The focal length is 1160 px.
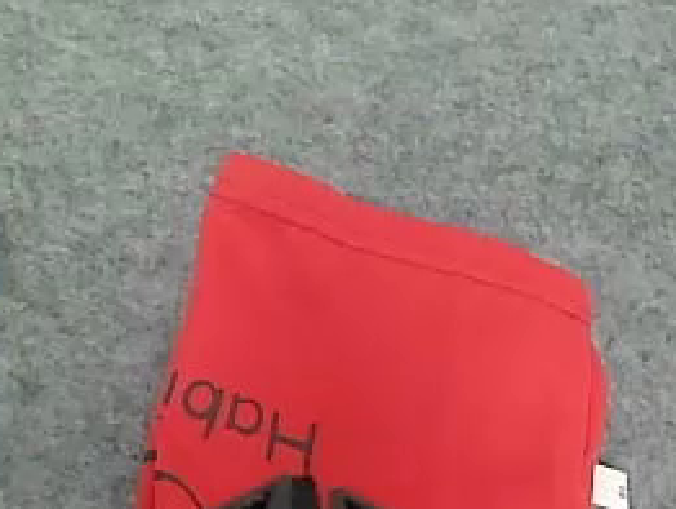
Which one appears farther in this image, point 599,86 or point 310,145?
point 599,86

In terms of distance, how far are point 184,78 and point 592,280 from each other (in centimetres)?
17.6

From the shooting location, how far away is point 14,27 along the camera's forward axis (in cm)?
43.1

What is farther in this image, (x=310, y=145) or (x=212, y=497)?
(x=310, y=145)

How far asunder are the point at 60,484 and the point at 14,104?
5.45 inches

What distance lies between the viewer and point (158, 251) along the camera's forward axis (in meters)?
0.41

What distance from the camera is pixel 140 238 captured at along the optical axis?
40.6 centimetres

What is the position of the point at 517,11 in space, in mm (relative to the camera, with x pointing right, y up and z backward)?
(79, 107, -516)

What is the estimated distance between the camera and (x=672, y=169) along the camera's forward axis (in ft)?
1.64

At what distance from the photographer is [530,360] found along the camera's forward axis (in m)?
0.39

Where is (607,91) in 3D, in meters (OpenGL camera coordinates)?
(0.118, 0.071, -0.510)

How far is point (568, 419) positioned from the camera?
0.39 m

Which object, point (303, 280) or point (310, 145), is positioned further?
point (310, 145)

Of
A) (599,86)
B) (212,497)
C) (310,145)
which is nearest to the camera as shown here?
(212,497)

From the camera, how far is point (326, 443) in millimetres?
375

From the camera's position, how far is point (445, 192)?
45.6 cm

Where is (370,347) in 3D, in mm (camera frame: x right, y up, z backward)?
(11, -31, -386)

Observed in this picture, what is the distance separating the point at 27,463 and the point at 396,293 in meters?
0.13

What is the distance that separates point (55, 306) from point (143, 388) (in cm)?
3.9

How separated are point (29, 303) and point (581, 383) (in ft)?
0.61

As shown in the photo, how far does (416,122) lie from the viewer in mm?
469

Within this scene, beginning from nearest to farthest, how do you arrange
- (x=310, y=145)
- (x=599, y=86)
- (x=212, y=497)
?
(x=212, y=497) → (x=310, y=145) → (x=599, y=86)

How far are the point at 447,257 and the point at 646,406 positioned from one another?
0.11 m
